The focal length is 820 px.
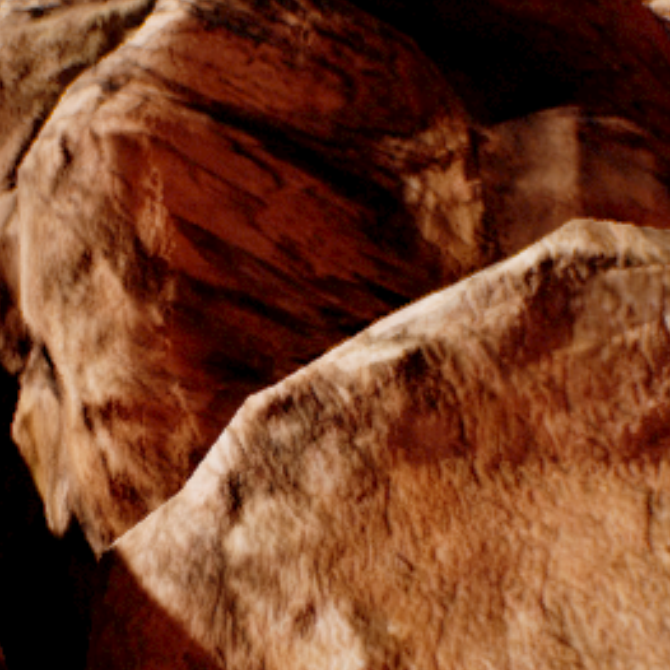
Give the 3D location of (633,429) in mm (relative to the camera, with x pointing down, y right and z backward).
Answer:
(544, 1556, -4581)

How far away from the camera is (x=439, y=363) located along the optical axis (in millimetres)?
4793

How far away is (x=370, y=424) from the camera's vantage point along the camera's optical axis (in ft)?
15.7

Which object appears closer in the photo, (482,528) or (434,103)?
(482,528)

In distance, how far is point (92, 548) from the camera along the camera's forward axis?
708 centimetres

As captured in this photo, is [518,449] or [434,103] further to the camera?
[434,103]

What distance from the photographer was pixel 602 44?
10.9 meters

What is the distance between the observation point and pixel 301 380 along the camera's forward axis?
496 cm

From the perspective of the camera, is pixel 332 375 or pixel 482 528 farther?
pixel 332 375

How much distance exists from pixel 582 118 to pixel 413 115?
181 cm

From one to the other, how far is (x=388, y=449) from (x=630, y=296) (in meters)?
1.48

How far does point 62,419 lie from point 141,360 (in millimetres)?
1911

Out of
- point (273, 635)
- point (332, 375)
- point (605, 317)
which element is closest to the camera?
point (273, 635)

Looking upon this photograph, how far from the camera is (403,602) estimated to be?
4.33 metres

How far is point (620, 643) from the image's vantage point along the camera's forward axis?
420 cm

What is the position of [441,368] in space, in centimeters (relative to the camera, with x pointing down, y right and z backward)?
(23, 58, -479)

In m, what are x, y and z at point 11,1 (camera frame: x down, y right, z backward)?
(-5.29, -5.30, -13.55)

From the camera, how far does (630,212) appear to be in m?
9.11

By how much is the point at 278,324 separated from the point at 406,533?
3.34m

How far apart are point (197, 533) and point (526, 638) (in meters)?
1.89

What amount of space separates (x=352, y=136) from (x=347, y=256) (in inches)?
70.7

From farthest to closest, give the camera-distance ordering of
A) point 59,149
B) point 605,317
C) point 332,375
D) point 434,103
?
point 434,103
point 59,149
point 332,375
point 605,317

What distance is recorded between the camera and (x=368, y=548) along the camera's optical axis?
4.48 metres
